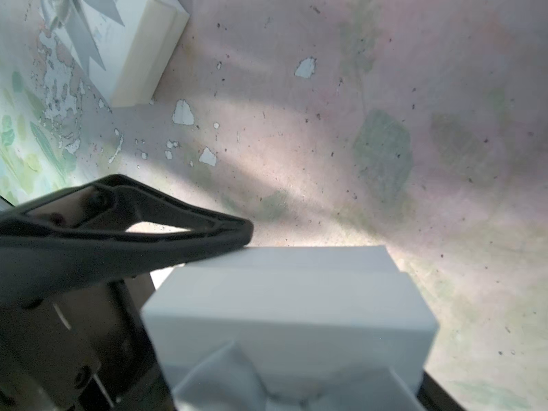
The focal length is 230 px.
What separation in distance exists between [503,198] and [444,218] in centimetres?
2.7

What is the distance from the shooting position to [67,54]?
20.9 cm

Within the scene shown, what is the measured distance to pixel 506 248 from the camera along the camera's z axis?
4.90 inches

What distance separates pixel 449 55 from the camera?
110 mm

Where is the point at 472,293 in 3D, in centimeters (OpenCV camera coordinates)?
(12.2, 5.1, 13.9)

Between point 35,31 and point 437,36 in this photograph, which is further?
point 35,31

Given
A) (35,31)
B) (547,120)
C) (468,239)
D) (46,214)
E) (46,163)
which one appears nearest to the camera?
(46,214)

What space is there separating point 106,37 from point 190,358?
0.561 feet

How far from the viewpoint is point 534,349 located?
135mm

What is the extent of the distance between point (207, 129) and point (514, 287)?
21.7 centimetres

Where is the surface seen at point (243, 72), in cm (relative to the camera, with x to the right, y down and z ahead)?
(-1.9, -8.0, 15.2)

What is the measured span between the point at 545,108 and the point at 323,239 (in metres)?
0.125

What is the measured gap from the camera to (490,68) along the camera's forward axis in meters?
0.106

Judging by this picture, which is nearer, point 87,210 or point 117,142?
point 87,210

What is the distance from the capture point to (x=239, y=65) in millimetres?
152

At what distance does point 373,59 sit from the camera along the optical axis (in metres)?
0.122

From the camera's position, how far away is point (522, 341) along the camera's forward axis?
136mm
